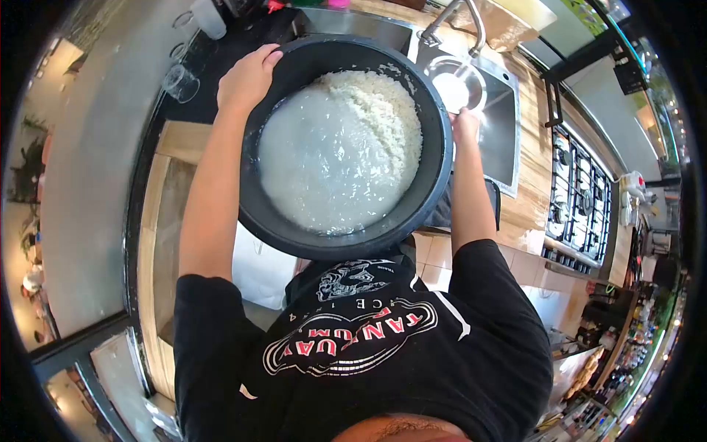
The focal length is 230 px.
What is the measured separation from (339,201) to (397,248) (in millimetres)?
307

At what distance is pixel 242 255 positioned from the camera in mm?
986

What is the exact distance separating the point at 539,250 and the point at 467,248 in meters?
0.420

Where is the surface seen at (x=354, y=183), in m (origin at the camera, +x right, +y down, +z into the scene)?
(0.003, -0.070, 0.430)

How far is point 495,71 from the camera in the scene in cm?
50.1

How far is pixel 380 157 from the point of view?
17.07 inches

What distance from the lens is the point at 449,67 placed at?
1.481ft

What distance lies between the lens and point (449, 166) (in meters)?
0.315

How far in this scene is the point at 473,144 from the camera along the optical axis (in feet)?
1.369

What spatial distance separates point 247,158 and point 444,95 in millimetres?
661

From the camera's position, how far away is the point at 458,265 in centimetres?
36.1

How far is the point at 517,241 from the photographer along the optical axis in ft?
1.797

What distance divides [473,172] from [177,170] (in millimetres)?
741

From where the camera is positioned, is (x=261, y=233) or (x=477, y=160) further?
(x=477, y=160)

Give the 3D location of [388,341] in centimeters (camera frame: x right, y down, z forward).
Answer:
(3.9, 13.1, 22.2)

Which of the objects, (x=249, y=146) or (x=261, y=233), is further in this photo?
(x=249, y=146)

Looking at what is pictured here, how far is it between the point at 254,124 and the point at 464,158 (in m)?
0.433

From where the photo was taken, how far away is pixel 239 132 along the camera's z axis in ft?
0.859

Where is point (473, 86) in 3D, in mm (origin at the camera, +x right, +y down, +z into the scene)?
(322, -356, 463)

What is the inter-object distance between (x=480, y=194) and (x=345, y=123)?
11.93 inches
